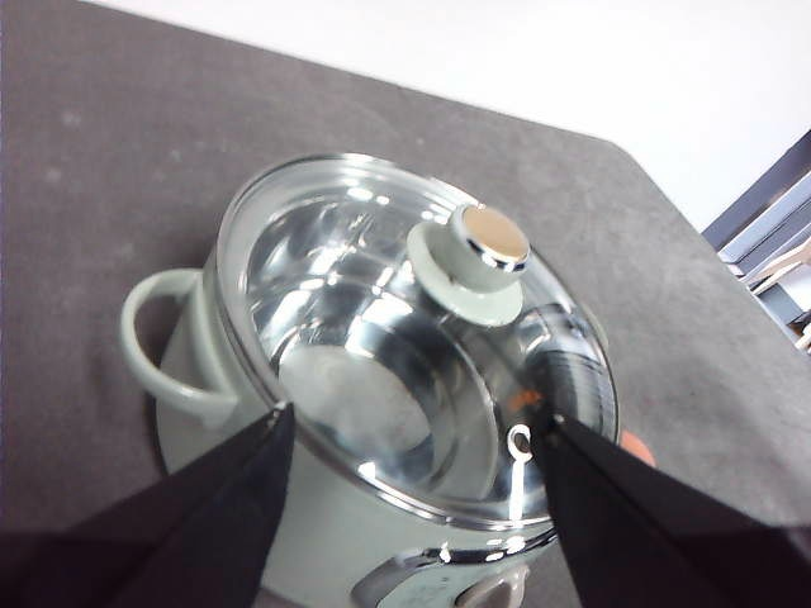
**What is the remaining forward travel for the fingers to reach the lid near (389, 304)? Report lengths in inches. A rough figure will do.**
About 11 in.

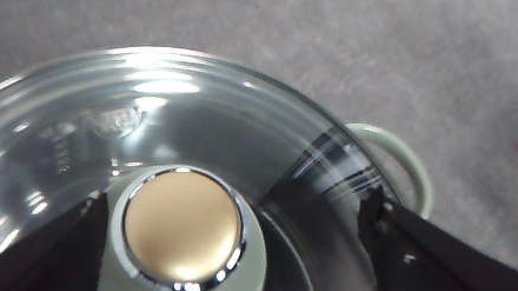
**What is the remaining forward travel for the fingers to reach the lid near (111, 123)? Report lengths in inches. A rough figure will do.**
About 6 in.

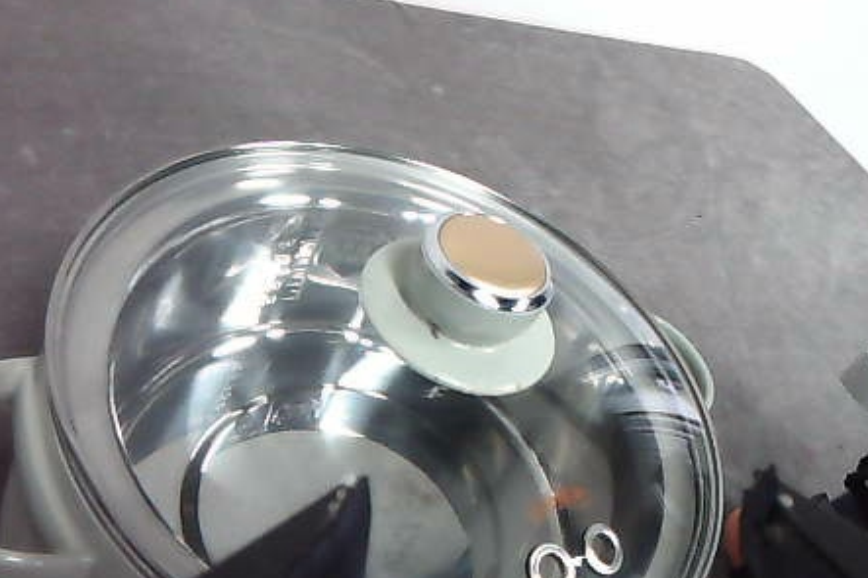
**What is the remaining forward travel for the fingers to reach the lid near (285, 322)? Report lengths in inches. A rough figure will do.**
About 9 in.

